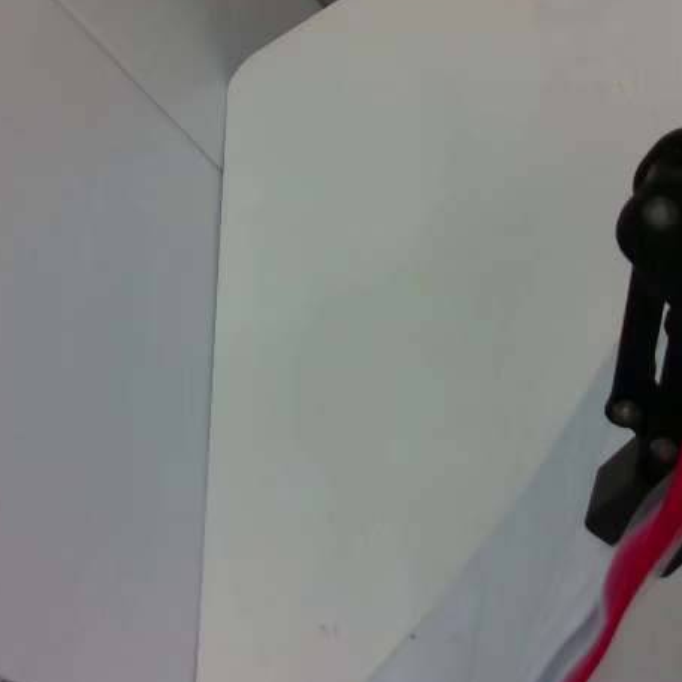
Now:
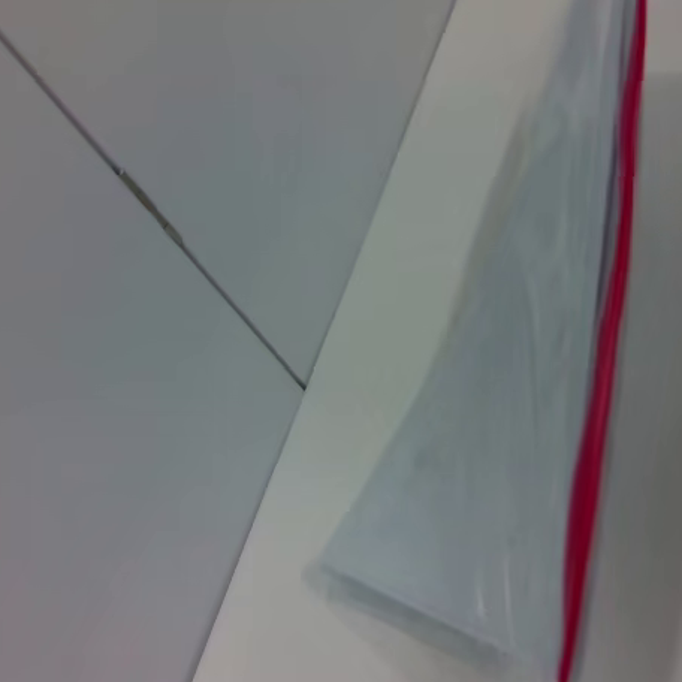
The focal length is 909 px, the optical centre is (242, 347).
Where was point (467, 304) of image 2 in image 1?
[333, 606]
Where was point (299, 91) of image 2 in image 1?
[88, 429]
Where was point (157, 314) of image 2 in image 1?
out of view
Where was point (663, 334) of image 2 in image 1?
[540, 618]
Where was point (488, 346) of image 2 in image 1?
[370, 659]
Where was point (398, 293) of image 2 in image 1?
[258, 603]
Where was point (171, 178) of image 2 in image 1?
out of view
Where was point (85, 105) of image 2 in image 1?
out of view
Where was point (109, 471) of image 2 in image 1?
out of view
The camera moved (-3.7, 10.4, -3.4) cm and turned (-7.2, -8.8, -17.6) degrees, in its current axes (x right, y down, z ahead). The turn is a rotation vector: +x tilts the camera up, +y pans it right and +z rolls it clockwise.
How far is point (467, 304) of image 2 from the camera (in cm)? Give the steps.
Same point in image 1: (333, 606)
Lens distortion: small
Corrected for the turn = (333, 606) rotated by (7.2, 8.8, 17.6) degrees = (405, 528)
Parallax in y = 528 - 304 = 224 px
Pixels from centre = 528 - 347 = 181 px
Depth = (focal length · move down - pixels from centre · move ahead) / parallax = (909 · 10.4 - 181 · (-3.4)) / 224 = (9453.6 - (-615.4)) / 224 = 10069 / 224 = 45.0 cm
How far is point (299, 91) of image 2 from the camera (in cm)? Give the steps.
Same point in image 1: (88, 429)
Lens distortion: small
Corrected for the turn = (88, 429) rotated by (7.2, 8.8, 17.6) degrees = (227, 287)
Parallax in y = 287 - 91 = 196 px
Pixels from centre = 287 - 347 = -60 px
Depth = (focal length · move down - pixels from centre · move ahead) / parallax = (909 · 10.4 - (-60) · (-3.4)) / 196 = (9453.6 - 204) / 196 = 9249.6 / 196 = 47.2 cm
